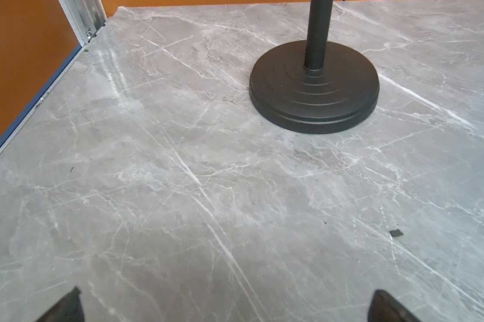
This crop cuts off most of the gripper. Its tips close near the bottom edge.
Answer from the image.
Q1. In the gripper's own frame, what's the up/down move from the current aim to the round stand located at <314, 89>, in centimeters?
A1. up by 1.5

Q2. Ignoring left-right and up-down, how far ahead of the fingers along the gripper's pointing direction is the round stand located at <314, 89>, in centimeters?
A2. 17.3

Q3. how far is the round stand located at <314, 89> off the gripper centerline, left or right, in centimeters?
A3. right by 7.2

